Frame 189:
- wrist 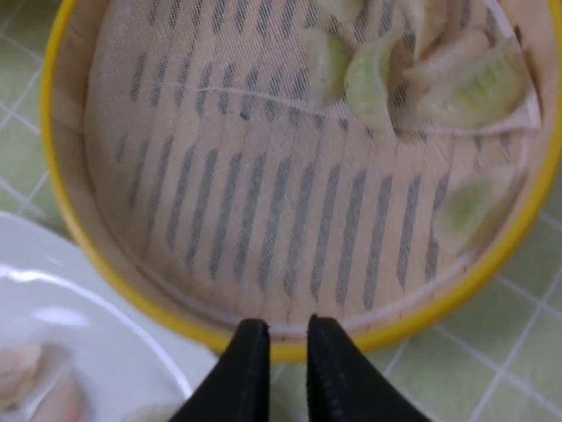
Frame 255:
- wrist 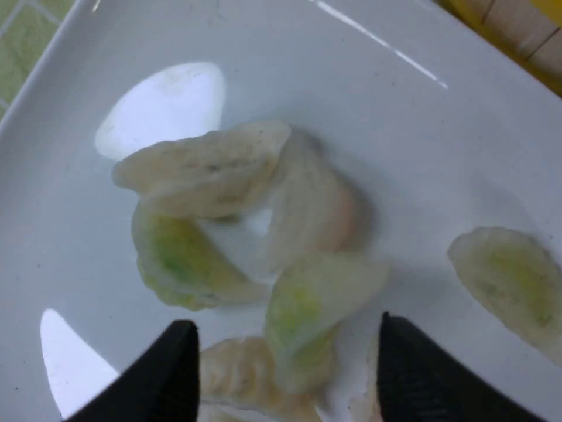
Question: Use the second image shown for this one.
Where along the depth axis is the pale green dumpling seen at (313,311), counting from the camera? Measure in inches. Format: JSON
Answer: {"estimate_in": 7.1}

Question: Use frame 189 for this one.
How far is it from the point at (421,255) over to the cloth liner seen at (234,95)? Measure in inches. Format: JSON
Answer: {"estimate_in": 5.4}

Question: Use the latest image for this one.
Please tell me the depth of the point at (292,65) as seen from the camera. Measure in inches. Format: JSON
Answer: {"estimate_in": 7.5}

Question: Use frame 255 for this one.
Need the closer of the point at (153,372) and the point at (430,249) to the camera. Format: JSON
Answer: {"estimate": "point at (153,372)"}

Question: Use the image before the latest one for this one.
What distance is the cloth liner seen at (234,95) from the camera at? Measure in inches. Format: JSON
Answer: {"estimate_in": 12.0}

